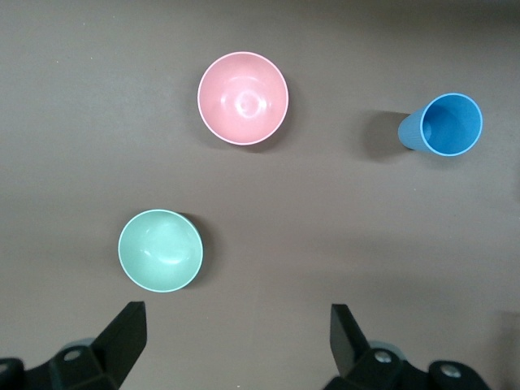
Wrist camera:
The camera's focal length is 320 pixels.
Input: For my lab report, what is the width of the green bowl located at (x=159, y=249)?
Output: 13.5 centimeters
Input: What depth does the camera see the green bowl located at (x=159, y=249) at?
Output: 54.7 centimeters
